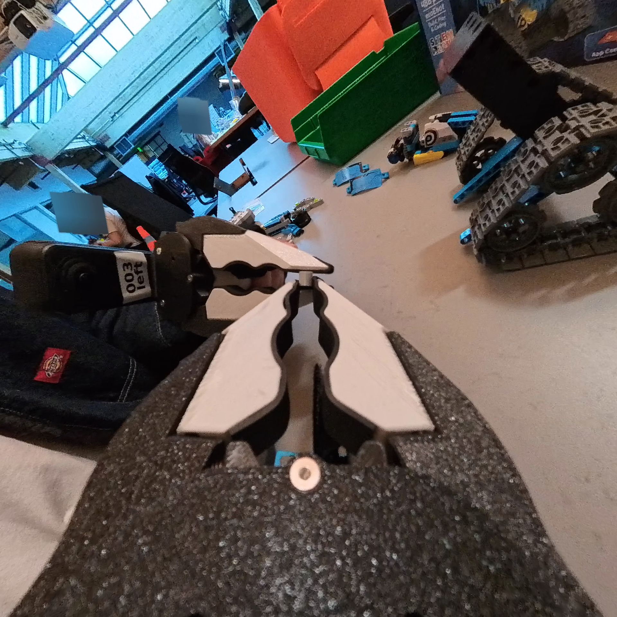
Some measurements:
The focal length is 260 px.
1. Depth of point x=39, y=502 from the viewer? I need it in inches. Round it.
About 9 in.
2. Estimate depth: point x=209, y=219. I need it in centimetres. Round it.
Approximately 19 cm.
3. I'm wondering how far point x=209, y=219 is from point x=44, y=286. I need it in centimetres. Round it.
That's roughly 10 cm.
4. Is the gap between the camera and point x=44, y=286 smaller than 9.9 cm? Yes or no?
no
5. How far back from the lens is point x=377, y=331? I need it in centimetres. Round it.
I'd say 10 cm.
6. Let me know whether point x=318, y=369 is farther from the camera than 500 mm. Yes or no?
no
